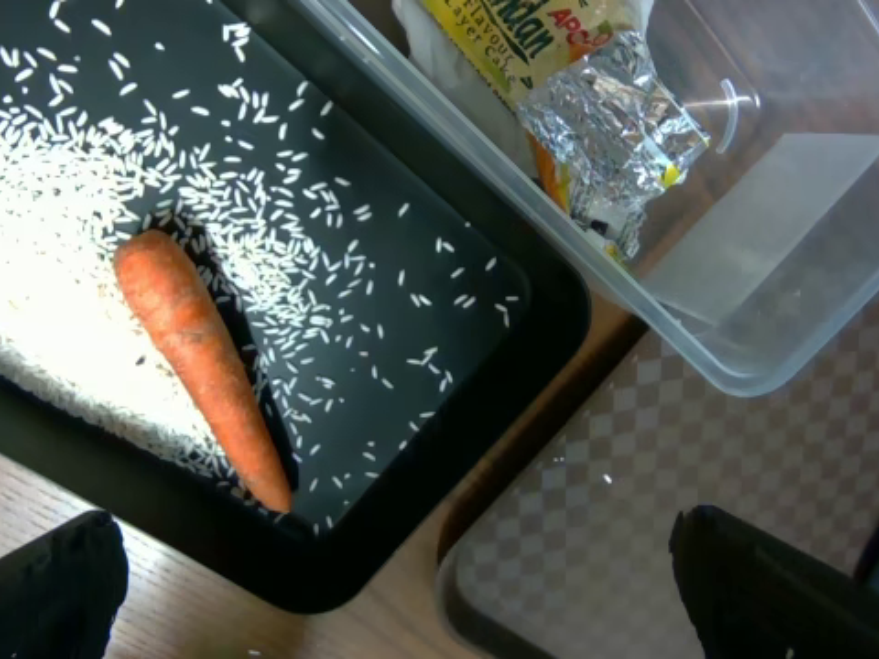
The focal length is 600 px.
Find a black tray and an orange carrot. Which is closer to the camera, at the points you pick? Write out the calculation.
Black tray: at (306, 570), depth ≈ 28.3 cm
Orange carrot: at (160, 282), depth ≈ 21.8 cm
Comparison: 21.8 < 28.3
Closer to the camera: orange carrot
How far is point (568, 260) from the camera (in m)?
0.253
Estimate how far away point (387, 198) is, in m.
0.248
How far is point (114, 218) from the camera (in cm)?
23.3
